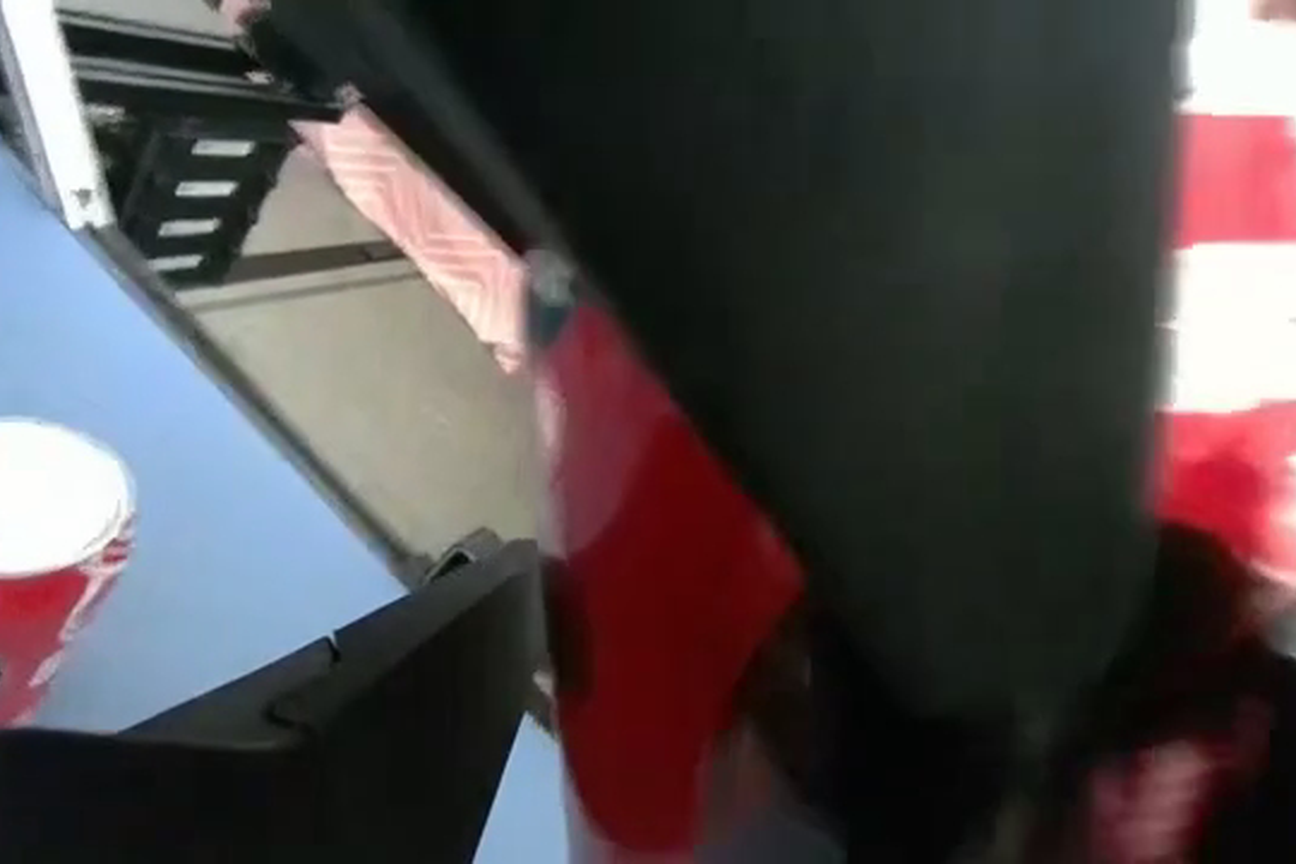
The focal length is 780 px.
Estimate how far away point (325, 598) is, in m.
0.44
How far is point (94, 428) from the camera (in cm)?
41.1
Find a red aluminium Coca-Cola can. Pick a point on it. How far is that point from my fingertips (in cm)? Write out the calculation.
Where the fingertips would meet: pixel (810, 576), depth ≈ 11.0 cm
Red aluminium Coca-Cola can: pixel (46, 481), depth ≈ 23.5 cm
Ahead = object depth - fingertip depth = 23.5 - 11.0 = 12.5 cm
Right of the fingertips ≈ -22.2 cm
Down from the fingertips ≈ -0.7 cm
Distance = √(ahead² + right² + down²) = √(12.5² + (-22.2)² + (-0.7)²) = 25.5 cm
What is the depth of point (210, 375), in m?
0.47
